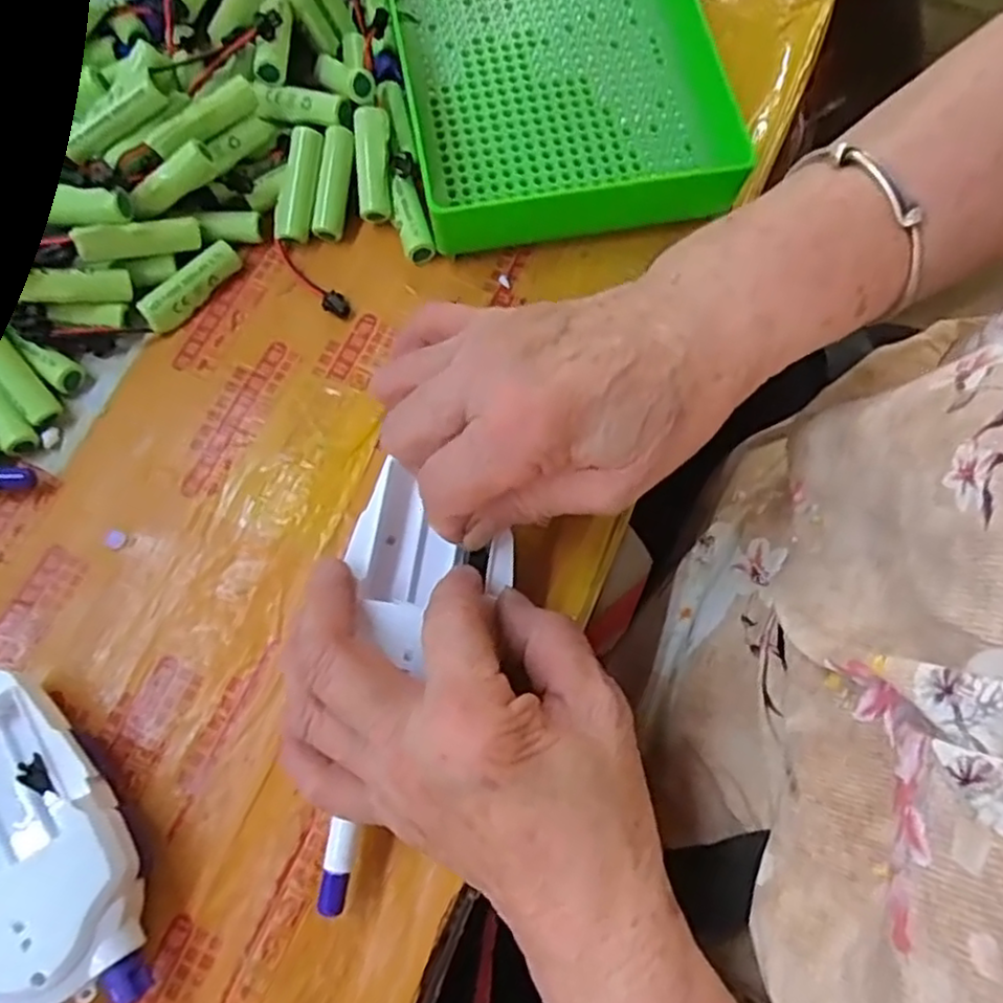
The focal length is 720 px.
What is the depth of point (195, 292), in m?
0.32
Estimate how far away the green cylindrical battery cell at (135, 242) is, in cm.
31.5
